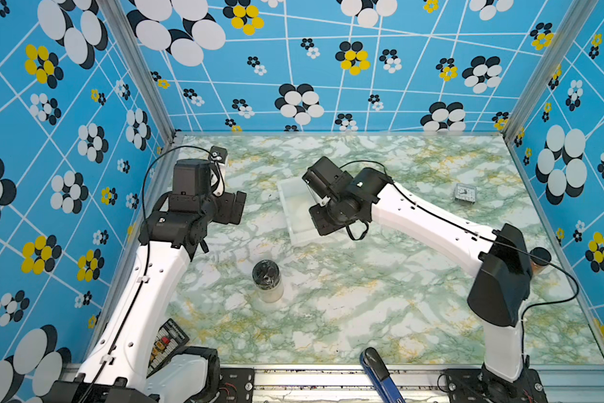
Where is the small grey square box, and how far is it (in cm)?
(467, 193), 104.1 cm
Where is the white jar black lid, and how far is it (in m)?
(266, 275), 0.797 m
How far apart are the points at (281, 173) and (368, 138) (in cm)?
32.4
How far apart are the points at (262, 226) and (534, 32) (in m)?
0.92
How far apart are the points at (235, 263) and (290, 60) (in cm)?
59.9
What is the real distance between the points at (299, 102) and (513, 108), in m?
0.71
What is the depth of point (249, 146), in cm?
119.9
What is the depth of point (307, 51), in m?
1.03
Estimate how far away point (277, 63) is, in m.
1.07
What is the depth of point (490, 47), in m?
1.01
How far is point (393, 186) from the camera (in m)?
0.58
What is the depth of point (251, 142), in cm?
120.8
